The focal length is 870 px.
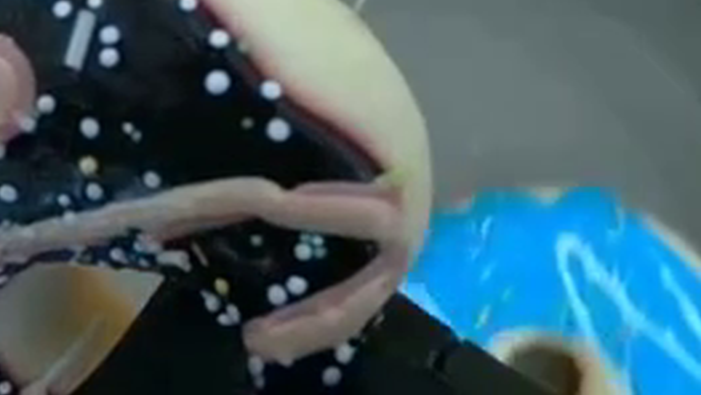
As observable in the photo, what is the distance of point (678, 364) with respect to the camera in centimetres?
18.8

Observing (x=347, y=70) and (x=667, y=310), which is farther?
(x=667, y=310)

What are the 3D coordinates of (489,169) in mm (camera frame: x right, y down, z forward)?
(31, -7, 214)

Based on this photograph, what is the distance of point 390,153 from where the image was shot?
7.6 centimetres

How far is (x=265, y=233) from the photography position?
0.07 m

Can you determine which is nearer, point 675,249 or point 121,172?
point 121,172

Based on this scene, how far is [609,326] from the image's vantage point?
0.611 feet

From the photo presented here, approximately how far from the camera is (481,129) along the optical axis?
0.21 metres

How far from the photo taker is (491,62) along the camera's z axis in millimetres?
212

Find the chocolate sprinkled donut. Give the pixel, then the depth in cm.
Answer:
(107,166), 7.3 cm

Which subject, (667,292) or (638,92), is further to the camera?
(638,92)

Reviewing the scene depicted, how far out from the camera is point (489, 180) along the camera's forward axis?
0.21 metres

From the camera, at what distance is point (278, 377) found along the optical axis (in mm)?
78

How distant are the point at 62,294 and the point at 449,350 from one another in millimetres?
38

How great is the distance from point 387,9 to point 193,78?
14.5cm

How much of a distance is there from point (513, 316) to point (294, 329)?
11.8cm

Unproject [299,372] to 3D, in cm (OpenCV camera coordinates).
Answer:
(-0.5, 1.5, 7.8)
